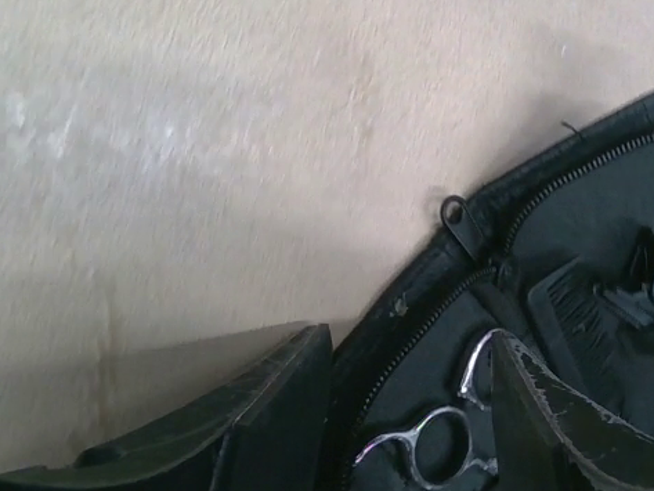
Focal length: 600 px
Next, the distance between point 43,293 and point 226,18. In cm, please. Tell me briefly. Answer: Going straight from point 43,293 to point 226,18 covers 6.6cm.
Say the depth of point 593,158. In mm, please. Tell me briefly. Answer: Point 593,158 has a depth from the camera of 185mm.
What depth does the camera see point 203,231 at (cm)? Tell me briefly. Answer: Point 203,231 is at a depth of 13.6cm.
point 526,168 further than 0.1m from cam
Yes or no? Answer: Yes.
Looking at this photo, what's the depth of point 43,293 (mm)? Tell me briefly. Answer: The camera sees point 43,293 at a depth of 121mm.
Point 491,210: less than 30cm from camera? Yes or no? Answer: Yes.
